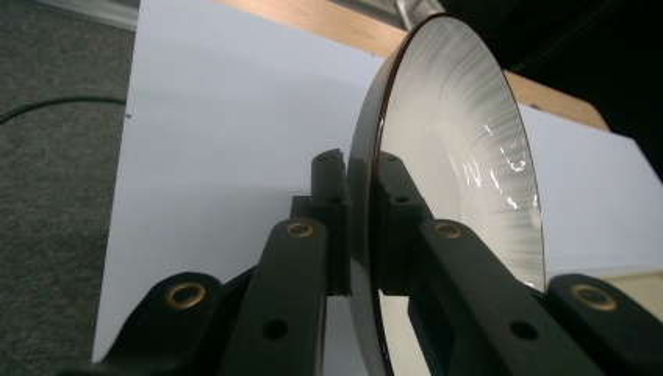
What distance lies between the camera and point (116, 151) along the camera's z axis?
32.95 inches

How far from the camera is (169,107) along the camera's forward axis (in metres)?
0.204

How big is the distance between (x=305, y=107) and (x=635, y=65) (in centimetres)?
138.4

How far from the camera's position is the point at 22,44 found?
0.852 m

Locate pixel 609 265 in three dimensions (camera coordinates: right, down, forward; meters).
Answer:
(0.302, 0.084, 0.367)

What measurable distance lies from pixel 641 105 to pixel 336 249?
1.459m

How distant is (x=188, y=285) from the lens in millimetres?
61

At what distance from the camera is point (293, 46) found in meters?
0.285

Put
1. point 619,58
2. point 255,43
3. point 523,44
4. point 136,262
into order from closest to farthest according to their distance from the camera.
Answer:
point 136,262, point 255,43, point 619,58, point 523,44

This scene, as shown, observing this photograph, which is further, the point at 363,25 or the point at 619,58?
the point at 619,58

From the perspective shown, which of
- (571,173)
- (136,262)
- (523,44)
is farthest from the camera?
(523,44)

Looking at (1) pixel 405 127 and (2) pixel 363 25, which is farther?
(2) pixel 363 25

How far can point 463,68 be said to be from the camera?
19.4cm

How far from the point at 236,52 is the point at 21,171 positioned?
2.513ft

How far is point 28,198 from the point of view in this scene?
0.710 metres

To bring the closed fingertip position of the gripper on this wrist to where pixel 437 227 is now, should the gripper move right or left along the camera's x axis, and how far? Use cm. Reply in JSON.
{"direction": "right", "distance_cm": 2.0}

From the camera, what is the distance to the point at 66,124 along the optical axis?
812 millimetres

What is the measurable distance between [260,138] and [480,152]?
5.60 inches

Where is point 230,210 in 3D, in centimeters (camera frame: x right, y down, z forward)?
(-5.7, 1.3, 19.1)

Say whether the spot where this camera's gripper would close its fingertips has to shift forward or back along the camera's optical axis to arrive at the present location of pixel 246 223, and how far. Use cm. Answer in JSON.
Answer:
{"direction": "forward", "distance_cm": 8.3}

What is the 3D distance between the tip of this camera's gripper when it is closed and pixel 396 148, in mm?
85

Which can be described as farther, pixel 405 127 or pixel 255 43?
pixel 255 43

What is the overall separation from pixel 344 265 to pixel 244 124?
0.526 ft

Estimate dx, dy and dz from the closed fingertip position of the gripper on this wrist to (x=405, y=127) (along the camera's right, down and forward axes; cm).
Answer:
(3.6, -2.9, 8.1)

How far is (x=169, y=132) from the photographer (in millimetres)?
197

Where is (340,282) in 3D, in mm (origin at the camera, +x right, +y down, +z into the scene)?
(2, 25, 89)

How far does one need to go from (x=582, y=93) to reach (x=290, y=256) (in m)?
1.572
